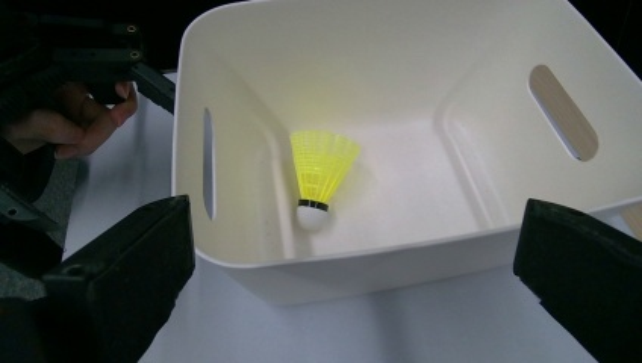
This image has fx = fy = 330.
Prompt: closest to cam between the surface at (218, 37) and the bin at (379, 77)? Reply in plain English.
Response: Closer: the surface at (218, 37)

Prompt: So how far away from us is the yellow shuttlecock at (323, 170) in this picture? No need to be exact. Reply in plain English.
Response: That's 28 cm.

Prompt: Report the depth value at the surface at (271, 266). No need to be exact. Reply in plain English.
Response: It's about 14 cm away.

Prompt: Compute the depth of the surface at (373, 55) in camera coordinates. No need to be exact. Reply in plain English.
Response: Maybe 29 cm.

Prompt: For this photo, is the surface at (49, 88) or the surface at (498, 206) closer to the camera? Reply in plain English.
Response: The surface at (49, 88) is closest.

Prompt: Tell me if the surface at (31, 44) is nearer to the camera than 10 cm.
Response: no

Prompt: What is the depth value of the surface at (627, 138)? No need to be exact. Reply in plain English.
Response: 19 cm, roughly.

